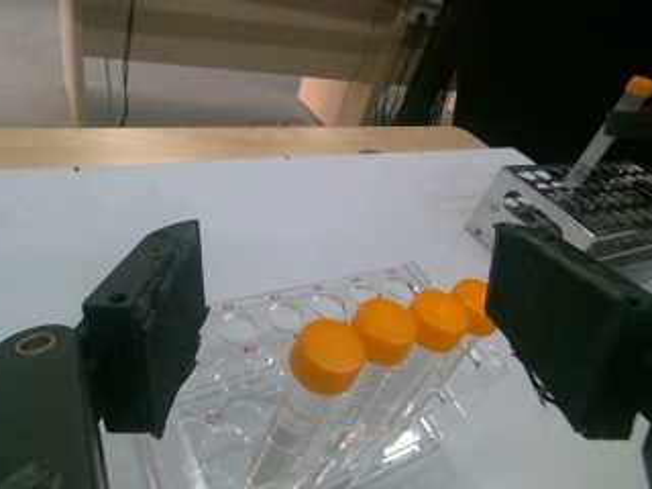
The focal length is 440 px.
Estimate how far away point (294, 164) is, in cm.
45.3
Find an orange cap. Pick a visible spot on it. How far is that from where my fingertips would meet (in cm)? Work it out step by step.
Where the fingertips would meet: pixel (340, 252), depth ≈ 11.2 cm
Orange cap: pixel (327, 351), depth ≈ 12.7 cm
Ahead = object depth - fingertip depth = 12.7 - 11.2 = 1.5 cm
Right of the fingertips ≈ -0.2 cm
Down from the fingertips ≈ 2.9 cm
Distance = sqrt(ahead^2 + right^2 + down^2) = sqrt(1.5^2 + (-0.2)^2 + 2.9^2) = 3.3 cm
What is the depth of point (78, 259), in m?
0.29
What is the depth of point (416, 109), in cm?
156.7
